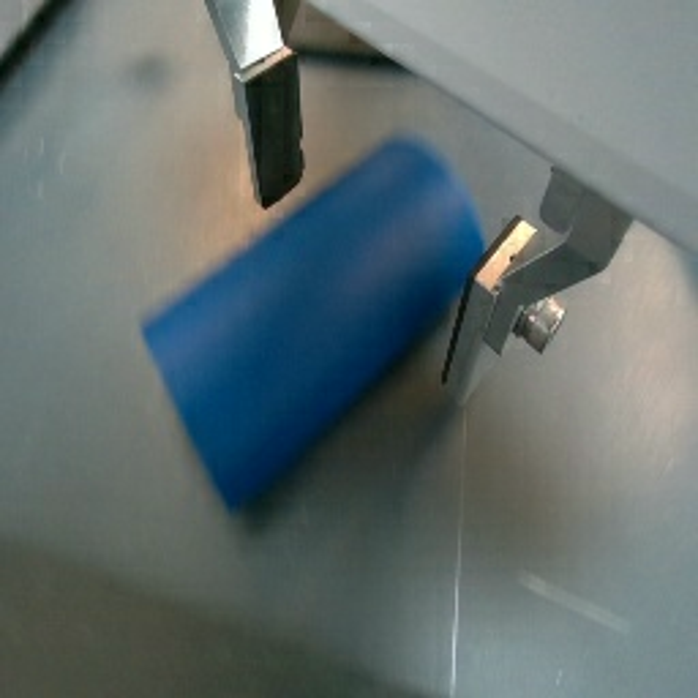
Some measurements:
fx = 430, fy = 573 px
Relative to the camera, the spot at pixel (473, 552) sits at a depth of 12.2 cm.
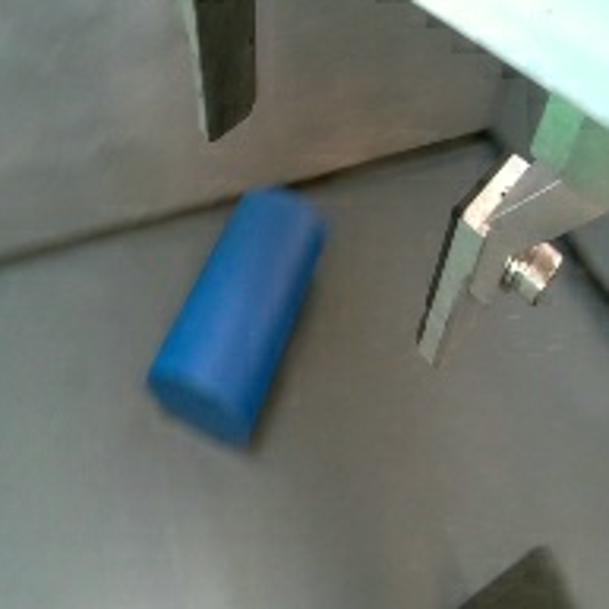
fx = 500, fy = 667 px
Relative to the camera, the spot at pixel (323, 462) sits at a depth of 22.9 cm.
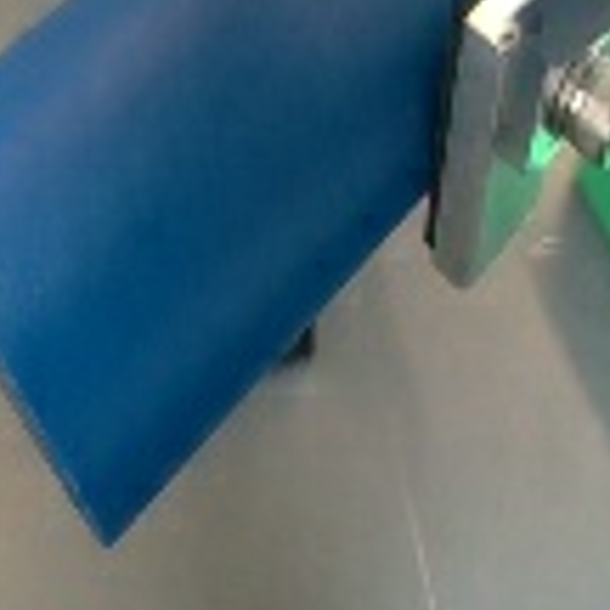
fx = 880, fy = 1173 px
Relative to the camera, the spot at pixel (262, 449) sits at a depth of 32.2 cm.
